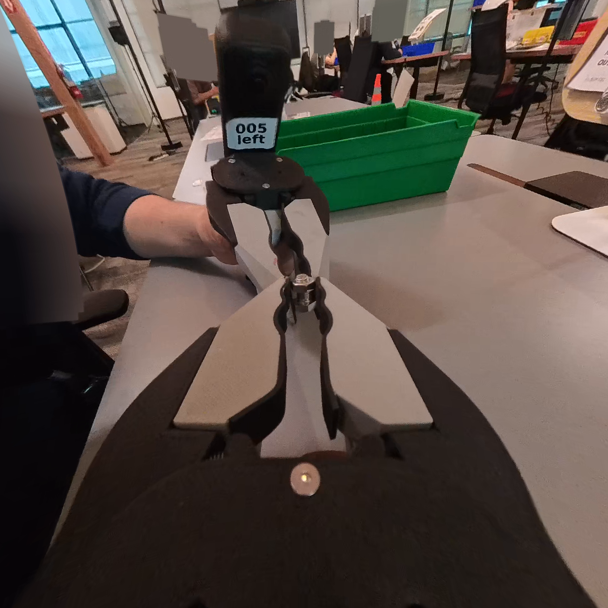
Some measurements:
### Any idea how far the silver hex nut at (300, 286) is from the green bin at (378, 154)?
~32 cm

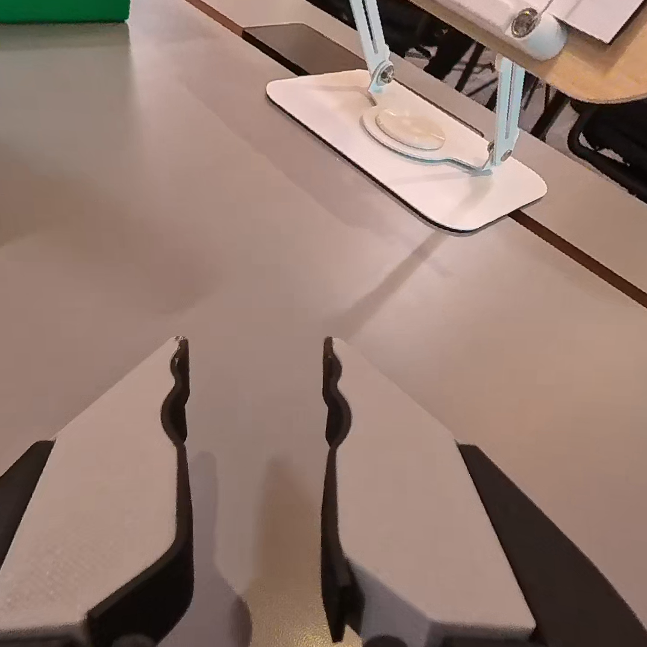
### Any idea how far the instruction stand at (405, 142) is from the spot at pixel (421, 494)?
~40 cm

